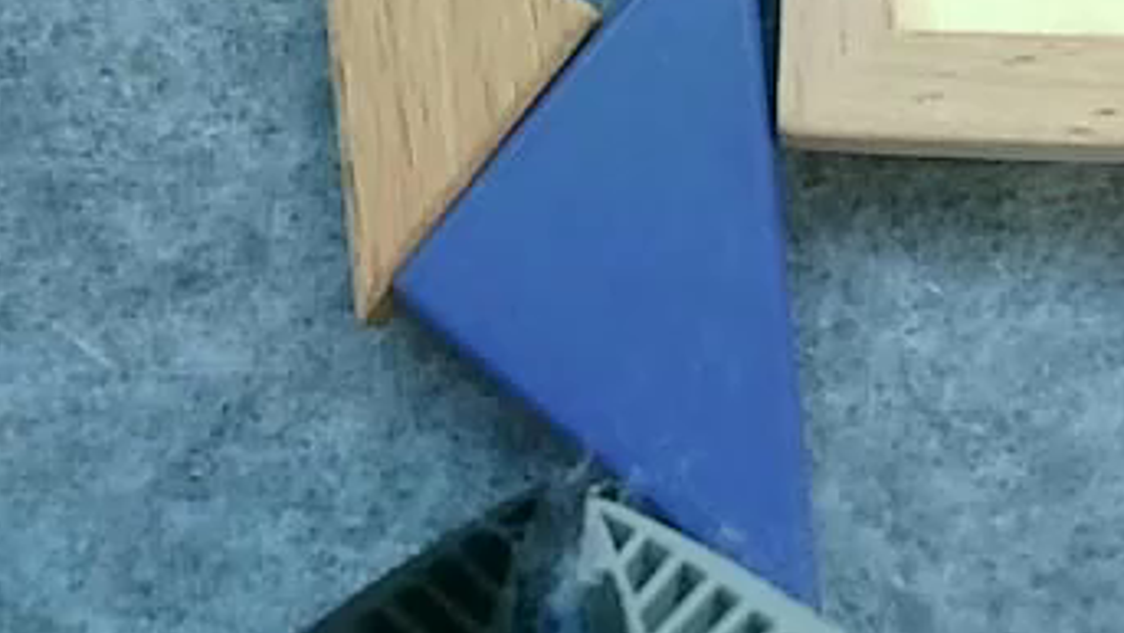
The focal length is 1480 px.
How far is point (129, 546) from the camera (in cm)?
13.8
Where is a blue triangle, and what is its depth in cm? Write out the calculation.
Pixel: (607, 267)
Opposite edges: (396, 275), (781, 236)
Apparent size = sqrt((781 - 396)^2 + (275 - 236)^2) = 387 px
Physical size: about 3.3 cm
Depth = focal length * physical size / apparent size = 1480 * 3.3 / 387 = 12.6 cm
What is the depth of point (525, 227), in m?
0.13
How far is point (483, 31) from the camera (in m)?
0.13
